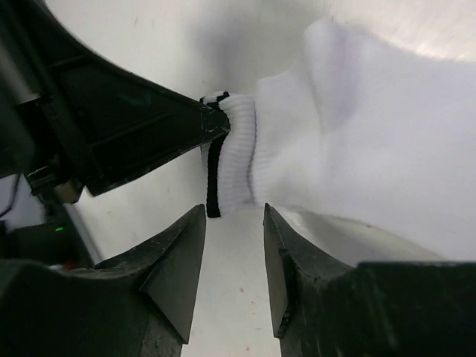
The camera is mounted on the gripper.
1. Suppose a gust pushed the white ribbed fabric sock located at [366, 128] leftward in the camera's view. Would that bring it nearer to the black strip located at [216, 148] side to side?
Yes.
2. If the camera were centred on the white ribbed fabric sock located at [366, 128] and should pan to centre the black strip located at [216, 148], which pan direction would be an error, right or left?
Right.
